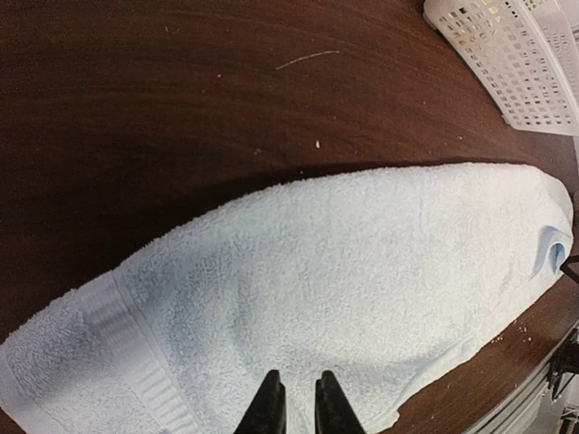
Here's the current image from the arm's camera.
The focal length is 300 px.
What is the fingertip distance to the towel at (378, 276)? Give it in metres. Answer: 0.110 m.
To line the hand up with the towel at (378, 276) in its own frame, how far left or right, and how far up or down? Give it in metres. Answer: Right: 0.050 m, then down: 0.020 m.
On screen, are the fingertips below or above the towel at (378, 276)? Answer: Below.
